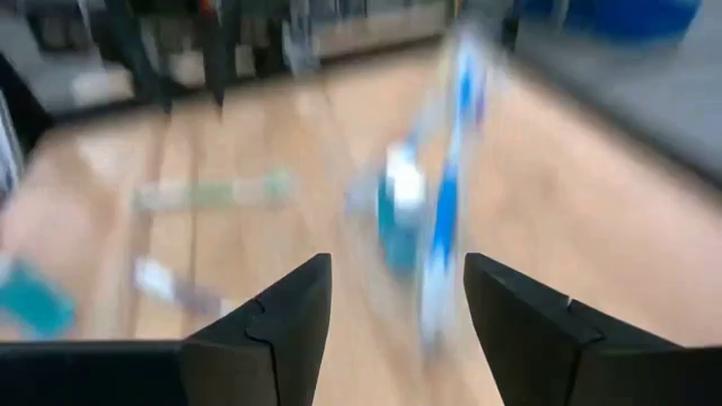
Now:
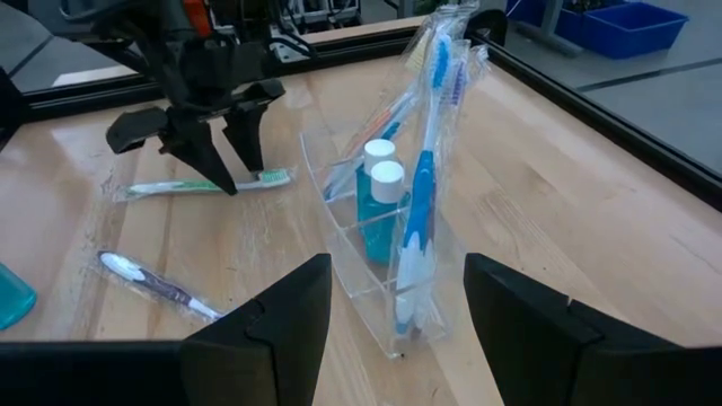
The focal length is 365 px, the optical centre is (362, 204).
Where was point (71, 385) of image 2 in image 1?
on the gripper
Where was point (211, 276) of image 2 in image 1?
[240, 286]
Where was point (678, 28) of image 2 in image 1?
[695, 13]
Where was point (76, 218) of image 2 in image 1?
[106, 230]
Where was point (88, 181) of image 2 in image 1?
[115, 193]
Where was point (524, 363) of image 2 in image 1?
on the gripper
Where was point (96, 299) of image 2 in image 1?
[131, 310]
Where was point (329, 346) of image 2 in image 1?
[359, 354]
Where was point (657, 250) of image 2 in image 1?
[682, 253]
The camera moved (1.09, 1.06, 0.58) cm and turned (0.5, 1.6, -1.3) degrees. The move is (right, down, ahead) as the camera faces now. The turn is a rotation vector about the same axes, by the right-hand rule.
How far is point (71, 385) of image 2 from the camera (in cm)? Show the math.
In image 1: it moves with the camera, so can't triangulate
Depth ≈ 3.5 cm
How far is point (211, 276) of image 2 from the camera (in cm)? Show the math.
In image 1: (240, 286)
Lens distortion: small
Corrected for the turn = (240, 286) rotated by (-0.5, -1.6, 1.3) degrees = (226, 287)
Parallax in x = 226 − 211 = 15 px
Pixels from centre = 226 − 362 = -136 px
Depth = (focal length × move right − pixels from centre × move ahead) ÷ parallax = (365 × 1.09 − (-136) × 0.58) ÷ 15 = (397.85 − (-78.88)) ÷ 15 = 476.73 ÷ 15 = 31.8 cm
